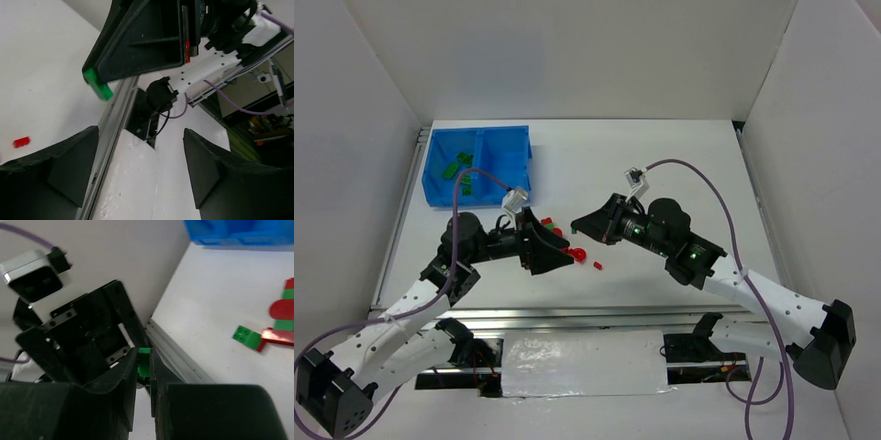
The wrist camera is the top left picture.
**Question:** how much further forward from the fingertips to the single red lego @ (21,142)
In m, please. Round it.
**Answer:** About 0.08 metres along the axis.

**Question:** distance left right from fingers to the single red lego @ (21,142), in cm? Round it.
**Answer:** Looks like 22 centimetres left.

